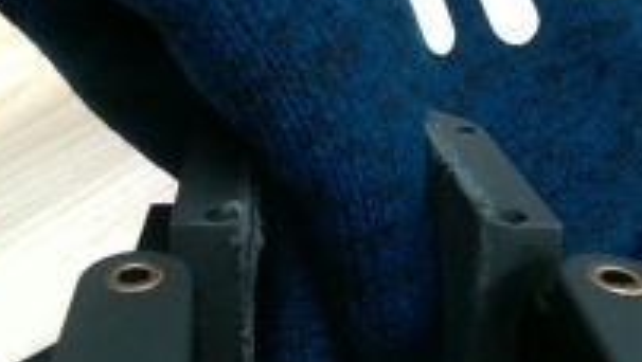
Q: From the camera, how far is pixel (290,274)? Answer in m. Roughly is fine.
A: about 0.09 m
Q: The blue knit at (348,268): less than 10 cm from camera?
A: yep
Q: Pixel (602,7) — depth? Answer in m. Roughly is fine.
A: about 0.16 m
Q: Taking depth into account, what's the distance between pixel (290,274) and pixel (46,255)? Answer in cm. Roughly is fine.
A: about 21 cm
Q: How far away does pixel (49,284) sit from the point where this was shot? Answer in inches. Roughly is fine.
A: about 11 in
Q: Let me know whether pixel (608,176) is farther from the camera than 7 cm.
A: yep
